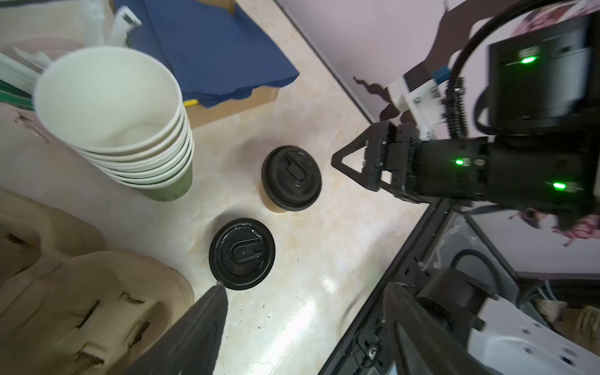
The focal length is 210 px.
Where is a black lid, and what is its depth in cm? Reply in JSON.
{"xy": [242, 246], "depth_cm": 31.3}
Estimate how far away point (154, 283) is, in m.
0.184
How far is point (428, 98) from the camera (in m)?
0.244
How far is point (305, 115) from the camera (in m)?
0.463
